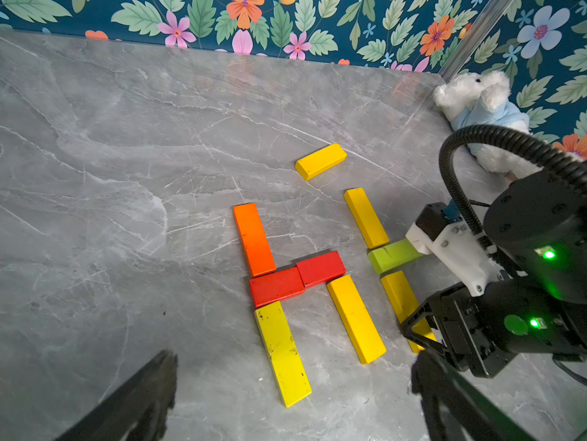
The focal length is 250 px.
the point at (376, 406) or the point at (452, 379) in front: the point at (452, 379)
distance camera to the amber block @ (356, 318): 284mm
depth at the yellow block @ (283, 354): 249mm
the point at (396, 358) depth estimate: 289mm
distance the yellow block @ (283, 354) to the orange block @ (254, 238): 123mm
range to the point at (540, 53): 532mm
